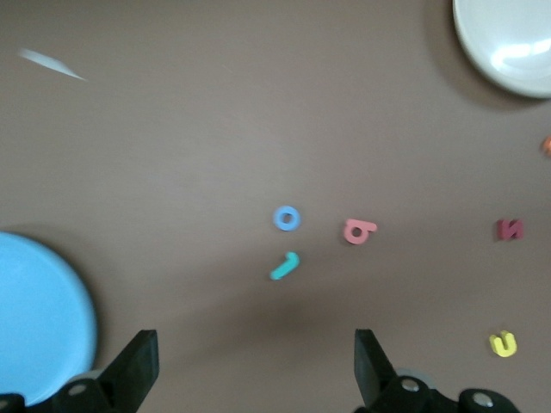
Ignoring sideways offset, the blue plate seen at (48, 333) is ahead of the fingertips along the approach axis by 15 cm.
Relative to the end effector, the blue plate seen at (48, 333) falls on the left.
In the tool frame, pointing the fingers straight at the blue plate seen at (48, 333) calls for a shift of 21 cm left and 7 cm down.
